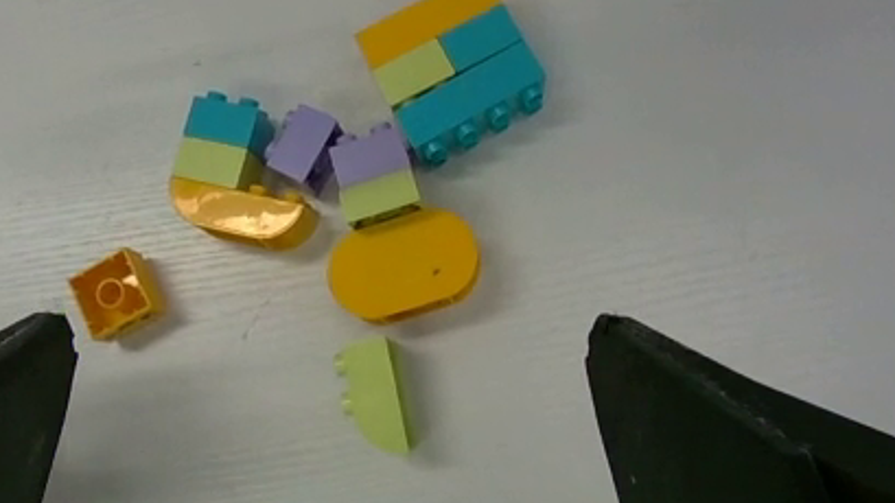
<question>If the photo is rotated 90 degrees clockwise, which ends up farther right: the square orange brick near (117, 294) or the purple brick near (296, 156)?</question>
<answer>the purple brick</answer>
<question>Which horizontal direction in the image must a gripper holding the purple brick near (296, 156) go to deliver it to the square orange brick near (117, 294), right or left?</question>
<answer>left</answer>
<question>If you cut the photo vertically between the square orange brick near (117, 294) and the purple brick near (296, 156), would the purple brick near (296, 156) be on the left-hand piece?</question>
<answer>no</answer>
